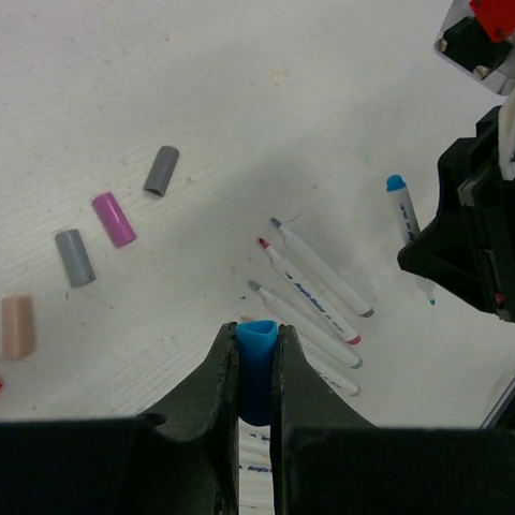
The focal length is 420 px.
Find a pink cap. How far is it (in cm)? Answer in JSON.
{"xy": [109, 214], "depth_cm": 24.1}
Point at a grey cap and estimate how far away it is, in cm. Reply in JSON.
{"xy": [158, 181], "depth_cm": 25.5}
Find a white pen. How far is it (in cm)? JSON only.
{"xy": [296, 244], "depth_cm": 30.9}
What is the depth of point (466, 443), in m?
0.03
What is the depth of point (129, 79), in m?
0.26
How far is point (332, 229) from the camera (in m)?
0.33
